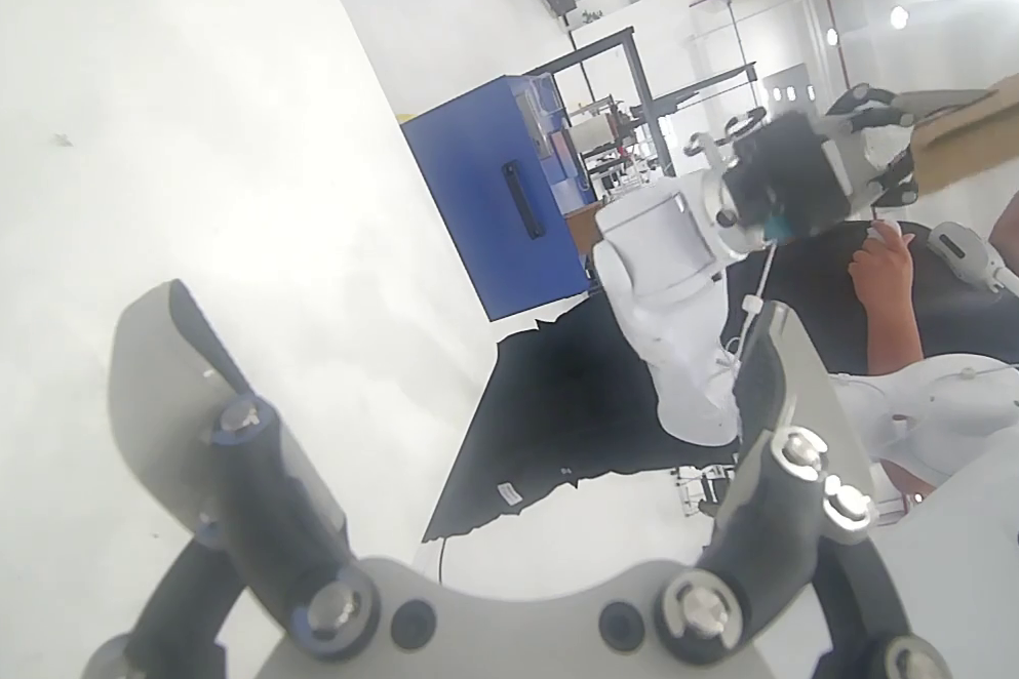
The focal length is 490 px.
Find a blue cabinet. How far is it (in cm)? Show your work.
Position in the image: (500, 197)
Edges: (471, 90), (565, 299)
Size in the image = √((565 − 471)² + (299 − 90)²) = 229 px
Real size ≈ 40.1 cm
Depth = focal length × real size ÷ size in the image = 490 × 40.1 ÷ 229 = 85.8 cm
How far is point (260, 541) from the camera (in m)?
0.065
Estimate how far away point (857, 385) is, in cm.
56.1
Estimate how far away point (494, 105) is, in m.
0.814
